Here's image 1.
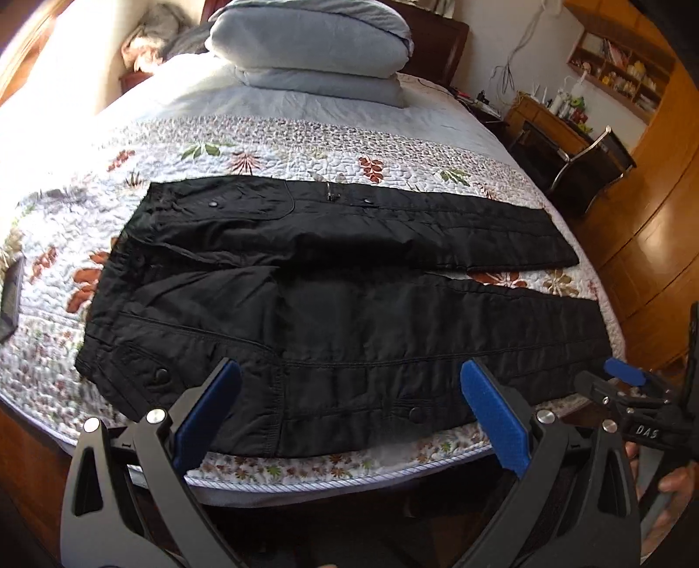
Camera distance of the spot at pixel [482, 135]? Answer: 96.5 cm
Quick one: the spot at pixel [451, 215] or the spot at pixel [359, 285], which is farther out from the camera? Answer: The spot at pixel [451, 215]
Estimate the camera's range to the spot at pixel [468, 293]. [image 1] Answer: 37.0 cm
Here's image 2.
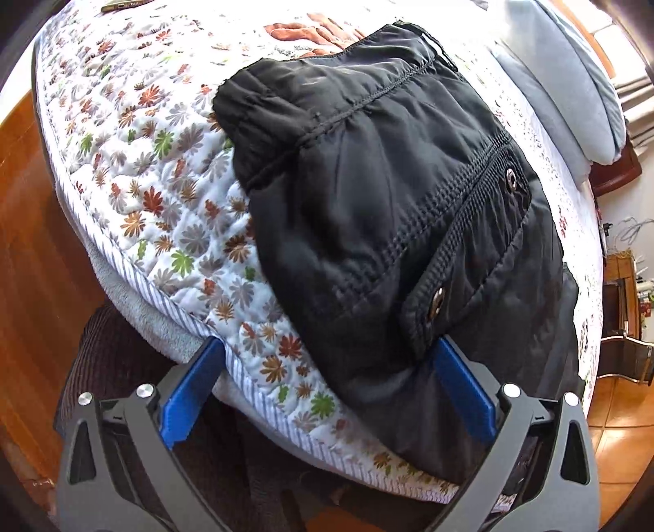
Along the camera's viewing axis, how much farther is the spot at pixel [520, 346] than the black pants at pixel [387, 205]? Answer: 3.3 cm
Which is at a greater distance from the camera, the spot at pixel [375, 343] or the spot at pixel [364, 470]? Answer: The spot at pixel [364, 470]
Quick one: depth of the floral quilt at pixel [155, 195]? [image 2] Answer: 9.3 cm
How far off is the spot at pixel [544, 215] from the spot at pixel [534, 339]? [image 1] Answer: 47.8 cm
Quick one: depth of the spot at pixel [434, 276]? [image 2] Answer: 8.8 cm
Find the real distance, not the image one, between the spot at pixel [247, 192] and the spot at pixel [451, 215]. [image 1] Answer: 36.6 cm
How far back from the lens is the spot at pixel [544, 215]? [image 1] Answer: 61.2 cm
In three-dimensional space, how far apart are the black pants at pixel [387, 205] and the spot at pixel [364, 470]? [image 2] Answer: 15.5 cm
